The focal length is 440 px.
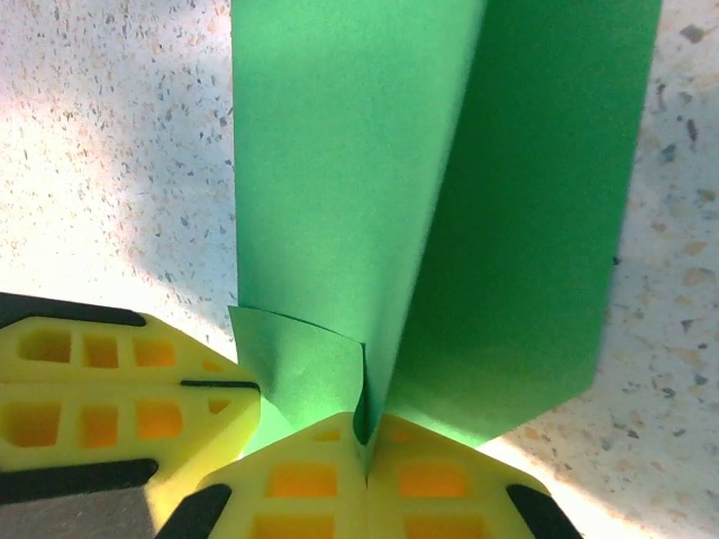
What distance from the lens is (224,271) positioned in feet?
0.472

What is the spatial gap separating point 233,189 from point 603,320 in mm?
104

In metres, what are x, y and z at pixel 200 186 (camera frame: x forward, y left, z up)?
(0.142, 0.052, 0.028)

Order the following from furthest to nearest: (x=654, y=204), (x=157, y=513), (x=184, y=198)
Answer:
(x=184, y=198) → (x=157, y=513) → (x=654, y=204)

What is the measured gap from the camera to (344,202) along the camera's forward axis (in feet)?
0.352

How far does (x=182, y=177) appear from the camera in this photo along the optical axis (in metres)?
0.147

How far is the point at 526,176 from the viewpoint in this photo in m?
0.079

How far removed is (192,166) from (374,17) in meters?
0.079

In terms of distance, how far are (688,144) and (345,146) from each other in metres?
0.066

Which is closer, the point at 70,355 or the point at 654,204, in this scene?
the point at 654,204

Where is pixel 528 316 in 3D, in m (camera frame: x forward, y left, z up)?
(0.085, -0.032, -0.008)

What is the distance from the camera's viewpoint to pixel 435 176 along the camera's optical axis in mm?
91

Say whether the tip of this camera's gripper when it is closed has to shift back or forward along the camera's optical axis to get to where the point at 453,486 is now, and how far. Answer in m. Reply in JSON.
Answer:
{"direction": "back", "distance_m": 0.023}

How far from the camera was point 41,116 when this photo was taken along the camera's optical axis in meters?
0.208

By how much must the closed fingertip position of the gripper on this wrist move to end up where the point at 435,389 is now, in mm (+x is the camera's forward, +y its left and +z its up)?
(8, -16, 8)

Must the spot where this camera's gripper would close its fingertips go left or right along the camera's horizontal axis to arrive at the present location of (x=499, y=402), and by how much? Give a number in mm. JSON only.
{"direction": "right", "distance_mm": 28}

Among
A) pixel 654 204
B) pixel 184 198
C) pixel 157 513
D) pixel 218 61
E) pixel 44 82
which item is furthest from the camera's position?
pixel 44 82

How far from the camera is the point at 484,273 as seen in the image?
8.8cm

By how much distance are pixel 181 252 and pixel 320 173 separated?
2.92 inches

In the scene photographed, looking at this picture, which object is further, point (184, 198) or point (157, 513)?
point (184, 198)

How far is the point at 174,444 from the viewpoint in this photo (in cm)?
9.5

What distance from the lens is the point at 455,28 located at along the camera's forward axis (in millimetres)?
81

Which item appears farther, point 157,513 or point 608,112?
point 157,513

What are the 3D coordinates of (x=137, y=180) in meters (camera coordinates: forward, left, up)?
(0.165, 0.085, 0.036)

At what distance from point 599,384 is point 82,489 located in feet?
0.316

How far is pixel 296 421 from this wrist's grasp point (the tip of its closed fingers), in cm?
4.7

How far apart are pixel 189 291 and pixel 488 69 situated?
0.411ft
